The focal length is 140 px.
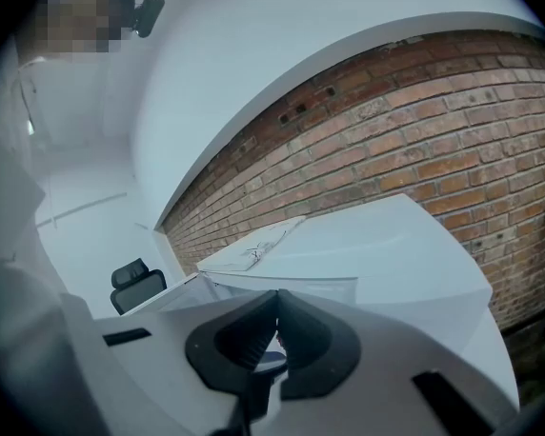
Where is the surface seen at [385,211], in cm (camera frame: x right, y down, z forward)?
(19.1, -1.1, 20.5)

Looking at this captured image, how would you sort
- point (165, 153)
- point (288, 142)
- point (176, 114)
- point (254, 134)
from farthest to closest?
point (165, 153), point (176, 114), point (254, 134), point (288, 142)

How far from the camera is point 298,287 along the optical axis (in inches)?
5.87

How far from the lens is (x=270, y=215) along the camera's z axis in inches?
26.73

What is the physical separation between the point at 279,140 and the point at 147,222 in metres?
2.57

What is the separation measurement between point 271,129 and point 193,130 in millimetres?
389

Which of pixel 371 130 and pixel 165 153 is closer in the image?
pixel 371 130

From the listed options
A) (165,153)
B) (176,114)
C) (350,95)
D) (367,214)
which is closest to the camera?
(367,214)

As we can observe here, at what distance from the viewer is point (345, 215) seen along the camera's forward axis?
0.922 ft

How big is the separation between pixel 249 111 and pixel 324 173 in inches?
14.08

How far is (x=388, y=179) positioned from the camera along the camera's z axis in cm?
36.6

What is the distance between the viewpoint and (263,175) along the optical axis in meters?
0.63

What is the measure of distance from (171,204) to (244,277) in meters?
1.31

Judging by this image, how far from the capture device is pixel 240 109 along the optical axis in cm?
42.8

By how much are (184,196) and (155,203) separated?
0.53 metres

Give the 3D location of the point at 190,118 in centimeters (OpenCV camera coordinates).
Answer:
(-42.1, -49.9, 59.8)

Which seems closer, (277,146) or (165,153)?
(277,146)

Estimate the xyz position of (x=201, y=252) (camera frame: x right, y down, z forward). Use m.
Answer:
(-0.693, 0.335, 1.321)

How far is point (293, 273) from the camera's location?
0.508 ft

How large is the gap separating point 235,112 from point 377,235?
0.56 metres

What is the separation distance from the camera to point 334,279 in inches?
4.70

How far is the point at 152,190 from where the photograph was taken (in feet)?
4.22
